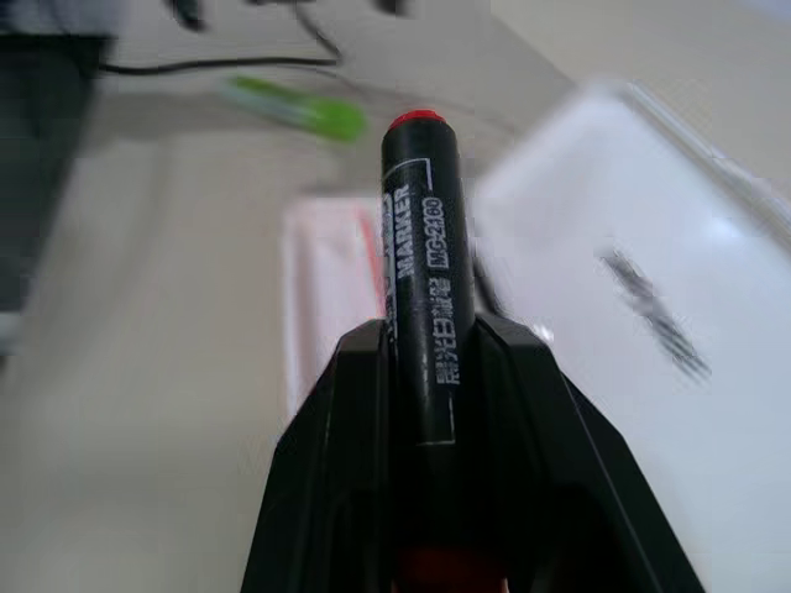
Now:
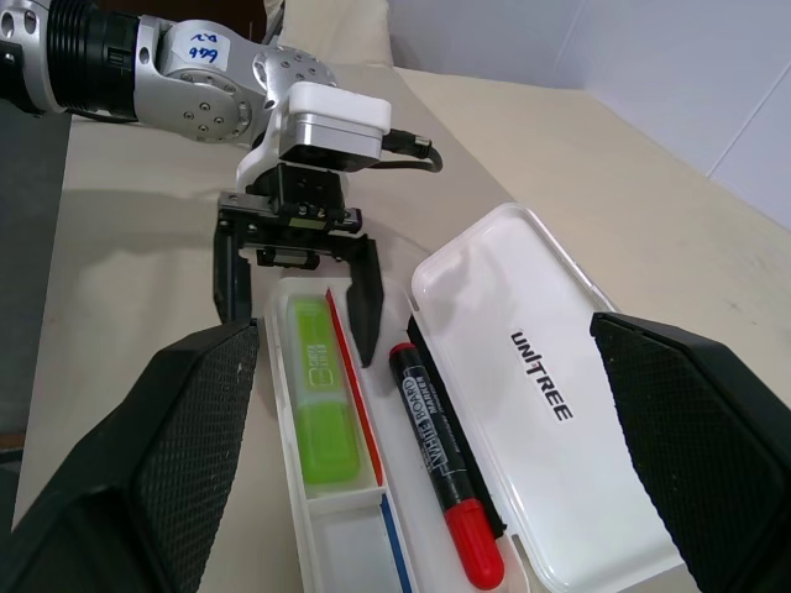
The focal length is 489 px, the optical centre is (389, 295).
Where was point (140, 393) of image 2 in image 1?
on the gripper
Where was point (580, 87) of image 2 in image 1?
out of view
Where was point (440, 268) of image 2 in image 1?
[510, 179]
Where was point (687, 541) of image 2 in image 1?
on the gripper
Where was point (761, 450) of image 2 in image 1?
on the gripper
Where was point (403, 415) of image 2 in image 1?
hidden
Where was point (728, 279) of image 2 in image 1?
out of view
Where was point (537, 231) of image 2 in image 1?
[641, 111]
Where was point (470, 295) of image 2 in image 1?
[549, 208]
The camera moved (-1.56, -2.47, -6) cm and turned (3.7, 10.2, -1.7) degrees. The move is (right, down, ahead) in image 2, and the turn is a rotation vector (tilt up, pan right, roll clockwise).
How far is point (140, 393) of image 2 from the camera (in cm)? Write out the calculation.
In image 1: it moves with the camera, so can't triangulate
Estimated depth ≈ 6.7 cm
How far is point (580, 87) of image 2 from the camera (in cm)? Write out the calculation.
In image 1: out of view, so can't triangulate
Estimated depth ≈ 83.1 cm
